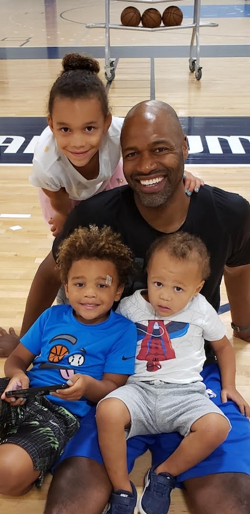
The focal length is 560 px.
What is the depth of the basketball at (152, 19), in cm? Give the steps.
Edge pixels: (141, 19), (162, 19)
Real size ≈ 21.6 cm
Size in pixels = 162 - 141 = 21 px
Depth = focal length * real size / size in pixels = 560 * 21.6 / 21 = 576.0 cm
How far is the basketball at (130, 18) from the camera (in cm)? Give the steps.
Edge pixels: (131, 6), (131, 27)
Real size ≈ 21.8 cm
Size in pixels = 27 - 6 = 21 px
Depth = focal length * real size / size in pixels = 560 * 21.8 / 21 = 581.3 cm
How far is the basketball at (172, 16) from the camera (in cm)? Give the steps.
Edge pixels: (172, 5), (172, 26)
Real size ≈ 22.3 cm
Size in pixels = 26 - 5 = 21 px
Depth = focal length * real size / size in pixels = 560 * 22.3 / 21 = 594.7 cm
